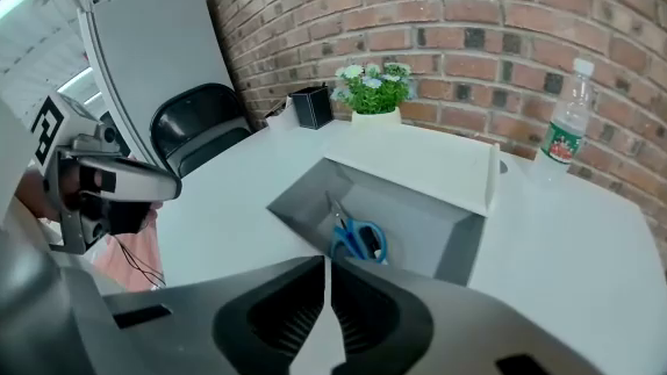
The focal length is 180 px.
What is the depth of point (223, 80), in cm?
70.3
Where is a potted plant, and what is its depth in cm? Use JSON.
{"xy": [374, 93], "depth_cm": 33.6}
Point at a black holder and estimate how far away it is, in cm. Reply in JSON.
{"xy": [313, 105], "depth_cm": 50.3}
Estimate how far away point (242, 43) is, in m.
0.64
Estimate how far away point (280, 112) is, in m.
0.61
